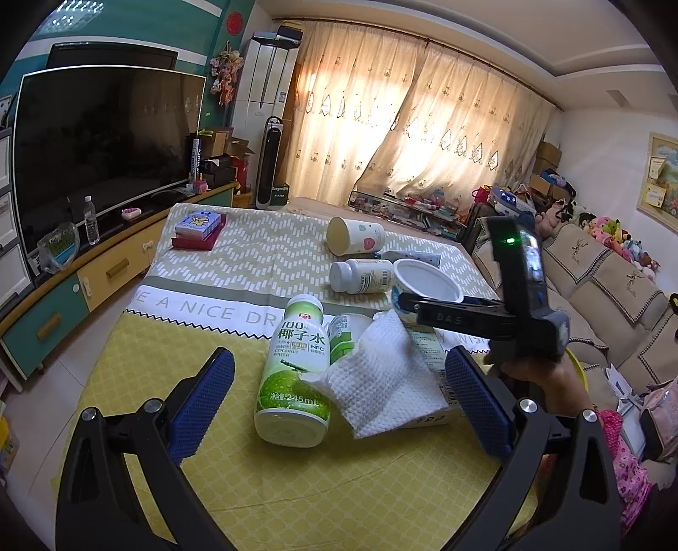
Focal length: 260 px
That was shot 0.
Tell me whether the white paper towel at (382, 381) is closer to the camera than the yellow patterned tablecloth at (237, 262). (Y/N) Y
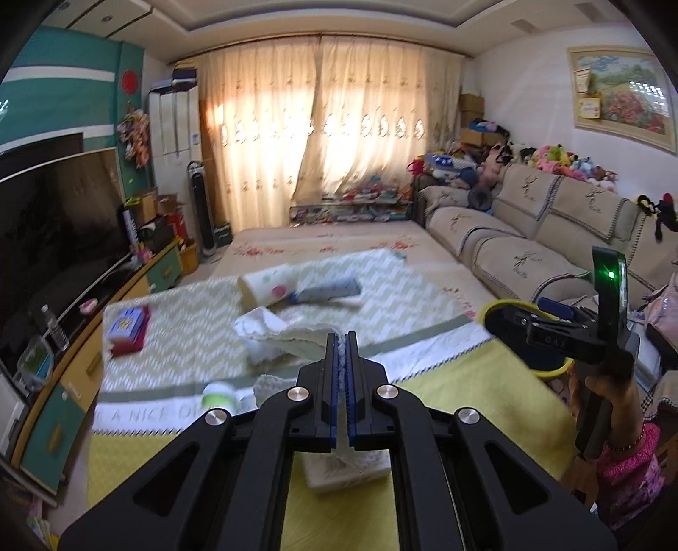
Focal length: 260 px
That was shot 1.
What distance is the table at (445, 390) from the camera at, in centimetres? 27.7 centimetres
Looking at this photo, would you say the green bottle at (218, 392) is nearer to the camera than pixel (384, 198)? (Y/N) Y
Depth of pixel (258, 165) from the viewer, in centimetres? 255.3 centimetres
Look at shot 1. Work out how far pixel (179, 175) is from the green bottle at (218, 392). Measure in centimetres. 247.2 centimetres
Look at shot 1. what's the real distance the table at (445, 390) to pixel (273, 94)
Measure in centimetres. 294.5 centimetres
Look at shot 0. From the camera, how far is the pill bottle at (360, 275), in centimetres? 32.9 centimetres
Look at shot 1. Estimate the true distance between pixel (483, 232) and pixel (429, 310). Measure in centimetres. 142.8 centimetres
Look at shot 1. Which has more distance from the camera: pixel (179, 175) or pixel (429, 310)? pixel (179, 175)
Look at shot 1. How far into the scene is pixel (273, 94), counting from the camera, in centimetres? 219.2 centimetres
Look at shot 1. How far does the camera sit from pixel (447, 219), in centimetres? 187.5 centimetres
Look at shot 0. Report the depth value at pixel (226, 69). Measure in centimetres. 155.5 centimetres
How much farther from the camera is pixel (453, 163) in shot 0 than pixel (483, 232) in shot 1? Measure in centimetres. 98.2 centimetres
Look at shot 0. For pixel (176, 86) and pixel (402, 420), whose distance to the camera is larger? pixel (176, 86)
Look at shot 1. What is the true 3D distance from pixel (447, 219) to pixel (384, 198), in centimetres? 90.3 centimetres
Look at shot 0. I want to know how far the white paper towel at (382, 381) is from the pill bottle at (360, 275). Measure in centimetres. 17.2 centimetres
